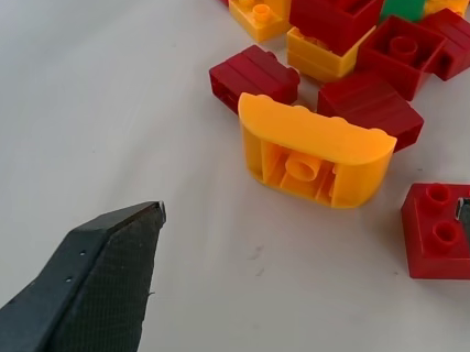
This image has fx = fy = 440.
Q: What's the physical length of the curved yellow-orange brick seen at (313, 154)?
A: I make the curved yellow-orange brick seen at (313, 154) about 54 mm.
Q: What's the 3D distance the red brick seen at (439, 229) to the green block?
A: They're about 118 mm apart.
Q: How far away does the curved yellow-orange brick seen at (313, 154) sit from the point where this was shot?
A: Roughly 149 mm from the viewpoint.
